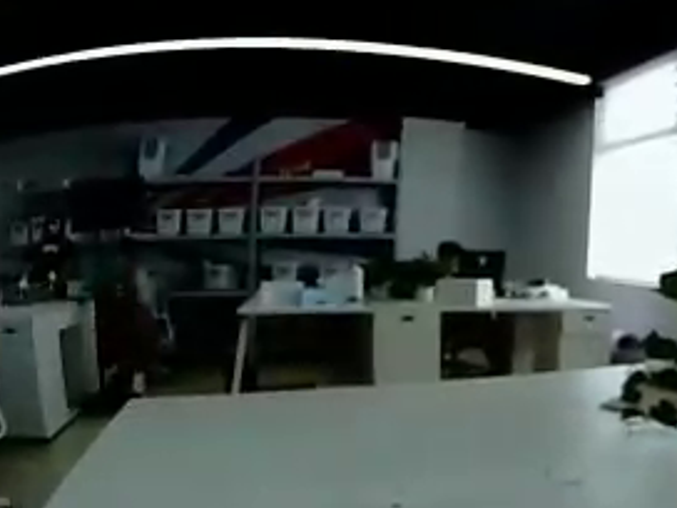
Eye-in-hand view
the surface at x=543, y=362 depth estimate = 314 cm
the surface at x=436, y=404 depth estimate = 100 cm
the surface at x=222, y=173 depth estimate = 490 cm
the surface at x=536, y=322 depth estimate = 317 cm
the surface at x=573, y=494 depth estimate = 55 cm
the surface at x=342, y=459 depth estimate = 73 cm
